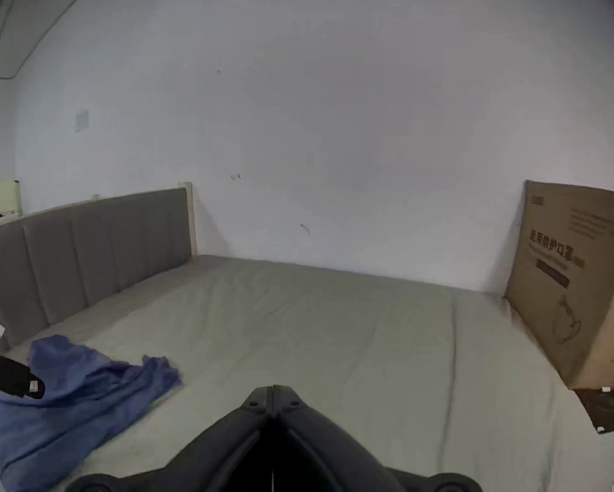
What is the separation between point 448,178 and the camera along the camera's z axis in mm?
910

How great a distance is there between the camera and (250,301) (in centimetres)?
76.4

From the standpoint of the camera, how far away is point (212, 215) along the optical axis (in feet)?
3.983

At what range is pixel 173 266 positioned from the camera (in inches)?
42.32

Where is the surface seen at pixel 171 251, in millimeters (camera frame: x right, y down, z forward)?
(-612, 13, 1067)

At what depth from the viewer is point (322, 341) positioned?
580 millimetres

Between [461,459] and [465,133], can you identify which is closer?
[461,459]

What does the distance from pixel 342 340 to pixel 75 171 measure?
7.420 ft

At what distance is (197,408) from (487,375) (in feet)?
2.035

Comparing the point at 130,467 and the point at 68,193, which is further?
the point at 68,193

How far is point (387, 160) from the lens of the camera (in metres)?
0.960

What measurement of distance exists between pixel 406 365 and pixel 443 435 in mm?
193

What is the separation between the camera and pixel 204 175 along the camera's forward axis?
117.1 cm

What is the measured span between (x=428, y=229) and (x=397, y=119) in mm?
441

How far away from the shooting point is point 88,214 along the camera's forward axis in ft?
2.128

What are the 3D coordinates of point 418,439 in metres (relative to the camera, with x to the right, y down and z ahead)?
(0.195, 0.298, 0.312)

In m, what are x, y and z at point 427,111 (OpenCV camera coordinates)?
(0.475, -0.528, 0.868)

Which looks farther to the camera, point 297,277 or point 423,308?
point 297,277

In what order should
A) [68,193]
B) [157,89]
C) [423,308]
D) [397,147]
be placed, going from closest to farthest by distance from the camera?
[423,308] < [397,147] < [157,89] < [68,193]

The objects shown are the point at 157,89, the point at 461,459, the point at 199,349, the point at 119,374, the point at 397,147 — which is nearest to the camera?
the point at 461,459

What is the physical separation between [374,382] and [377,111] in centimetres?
92.9

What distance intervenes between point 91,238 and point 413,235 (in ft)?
3.923

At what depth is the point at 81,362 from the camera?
0.381 m
